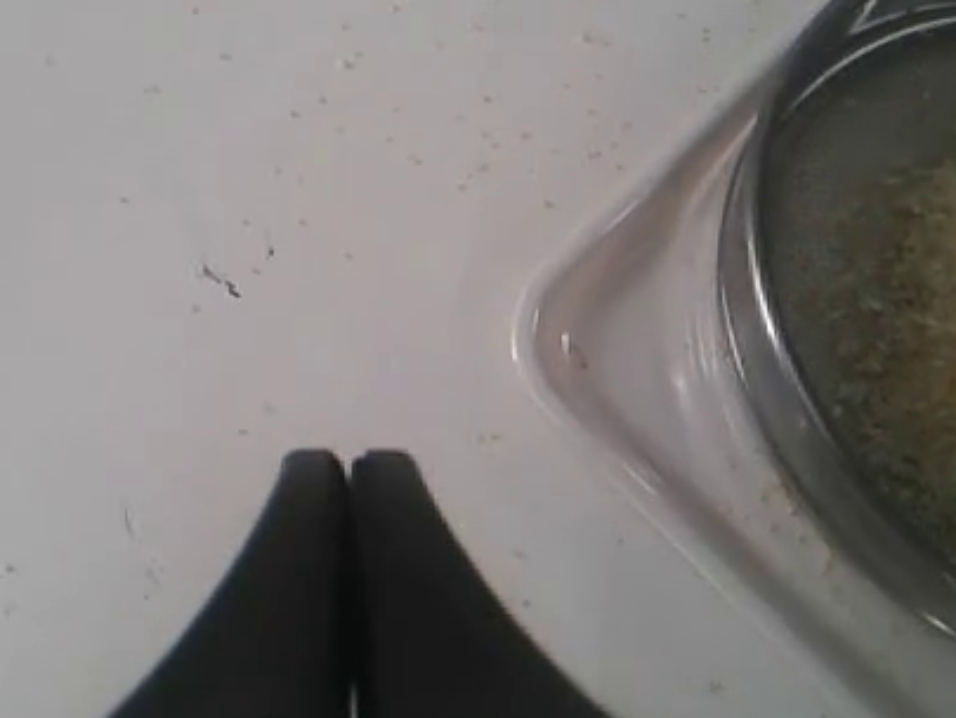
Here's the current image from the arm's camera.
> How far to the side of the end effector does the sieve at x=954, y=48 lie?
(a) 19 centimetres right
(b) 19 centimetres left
a
